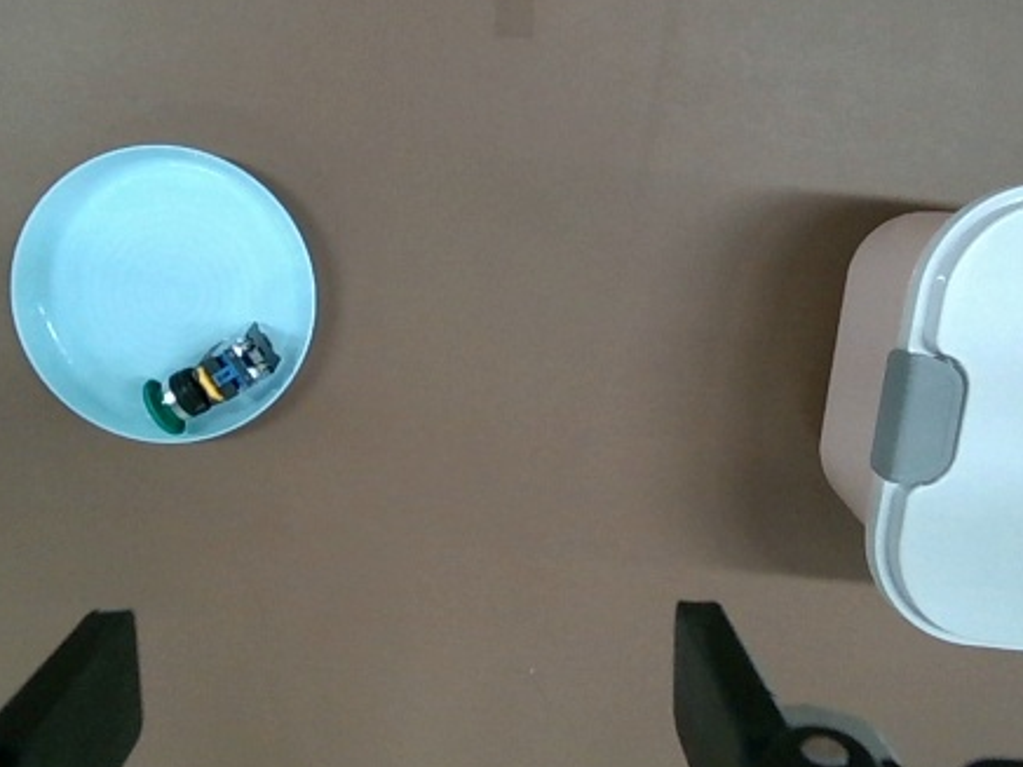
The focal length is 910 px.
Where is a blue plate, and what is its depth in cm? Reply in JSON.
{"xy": [158, 247], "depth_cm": 56.7}
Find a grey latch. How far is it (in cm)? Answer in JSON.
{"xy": [923, 392], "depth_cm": 42.9}
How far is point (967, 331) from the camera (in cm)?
42.5
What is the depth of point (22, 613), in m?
0.601
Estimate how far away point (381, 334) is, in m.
0.579
